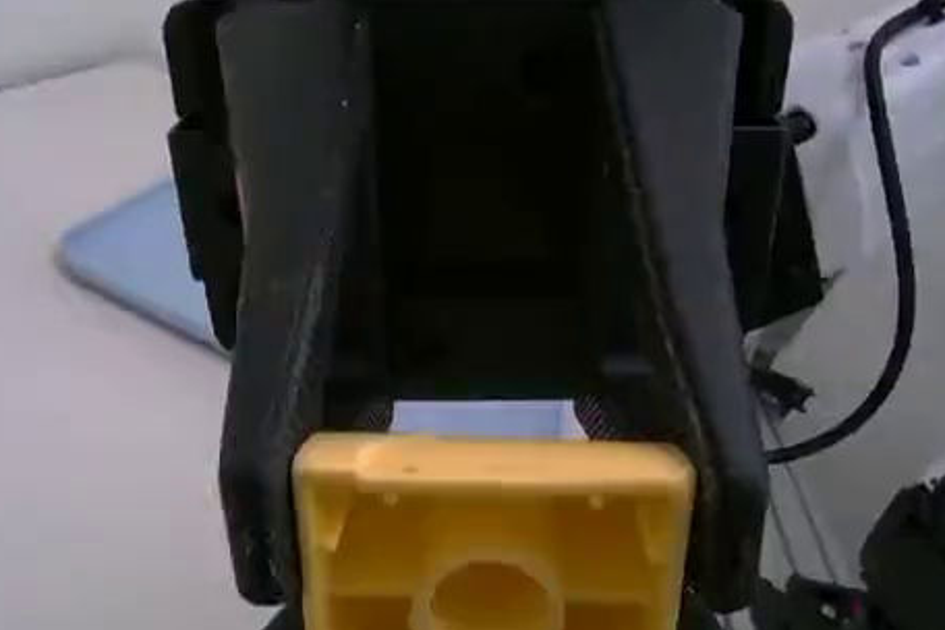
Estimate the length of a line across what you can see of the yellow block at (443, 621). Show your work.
Physical size ~ 3.1 cm
Edge pixels: (305, 621), (676, 621)
Apparent size = 676 - 305 = 371 px
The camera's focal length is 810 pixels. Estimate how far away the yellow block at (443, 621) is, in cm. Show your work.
Depth = focal length * physical size / apparent size = 810 * 3.1 / 371 = 6.8 cm
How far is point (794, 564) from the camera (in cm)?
64.2
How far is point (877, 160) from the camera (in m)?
0.244
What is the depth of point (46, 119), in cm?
68.5
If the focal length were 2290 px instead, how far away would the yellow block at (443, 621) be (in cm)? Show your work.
Depth = focal length * physical size / apparent size = 2290 * 3.1 / 371 = 19.1 cm
